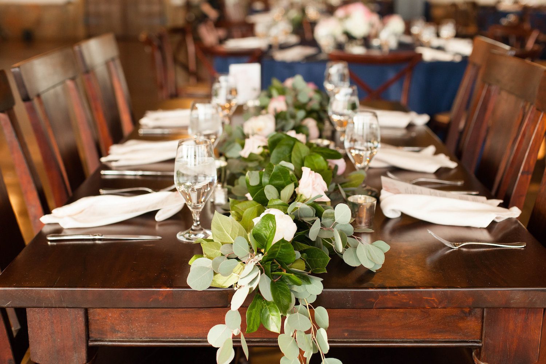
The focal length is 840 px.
Q: which is deeper the wooden chair @ 58,119 or the silver fork @ 477,242
(1) the wooden chair
(2) the silver fork
A: 1
Q: which is deeper point 213,300 or the folded napkin @ 114,209
(1) point 213,300
(2) the folded napkin @ 114,209
A: 2
Q: Range to the wine glass @ 195,181?
(1) 0.83 meters
(2) 2.97 meters
(3) 1.57 meters
(4) 5.60 meters
A: 3
Q: How far into the scene is the silver knife @ 95,238, counting from the camera?
(1) 2.97 meters
(2) 1.64 meters
(3) 5.39 meters
(4) 9.79 meters
A: 2
Q: Would you say point 416,258 lies more than 0.94 meters from where the camera is?
(1) Yes
(2) No
A: 1
Q: Roughly how far is the silver fork @ 477,242 from point 509,278 in the actual scene?
(1) 0.13 meters
(2) 0.07 meters
A: 1
